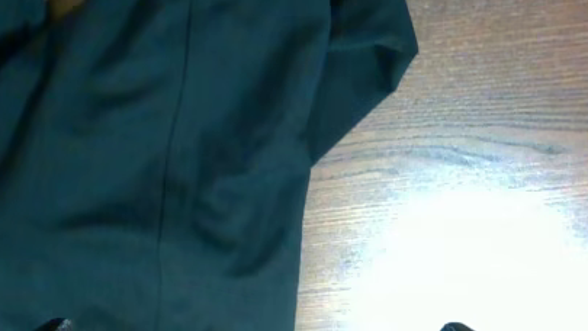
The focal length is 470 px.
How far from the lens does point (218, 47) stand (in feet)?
0.844

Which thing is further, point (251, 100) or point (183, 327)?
point (183, 327)

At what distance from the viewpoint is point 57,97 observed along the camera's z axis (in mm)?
258

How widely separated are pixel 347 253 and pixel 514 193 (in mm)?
106

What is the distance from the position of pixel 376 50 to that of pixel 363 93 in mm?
25

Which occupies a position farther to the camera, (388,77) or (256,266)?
(256,266)

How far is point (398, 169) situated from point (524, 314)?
13.3cm

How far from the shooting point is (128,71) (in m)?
0.257

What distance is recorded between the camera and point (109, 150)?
0.881ft

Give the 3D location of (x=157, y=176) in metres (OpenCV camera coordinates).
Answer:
(-0.081, 0.006, 0.275)

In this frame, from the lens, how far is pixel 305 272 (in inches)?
11.73

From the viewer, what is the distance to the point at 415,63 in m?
0.269

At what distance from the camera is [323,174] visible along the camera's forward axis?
28.2cm

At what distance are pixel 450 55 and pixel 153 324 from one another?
24.4 cm

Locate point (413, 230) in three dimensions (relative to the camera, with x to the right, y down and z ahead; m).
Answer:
(0.072, 0.040, 0.295)

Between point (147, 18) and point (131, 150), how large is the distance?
0.075 metres

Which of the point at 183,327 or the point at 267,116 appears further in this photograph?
the point at 183,327

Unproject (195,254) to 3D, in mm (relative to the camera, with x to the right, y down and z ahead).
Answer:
(-62, 55, 288)

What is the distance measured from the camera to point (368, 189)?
286mm

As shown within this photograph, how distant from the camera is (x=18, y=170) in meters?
0.266

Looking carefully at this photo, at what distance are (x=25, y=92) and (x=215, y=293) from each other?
6.53 inches
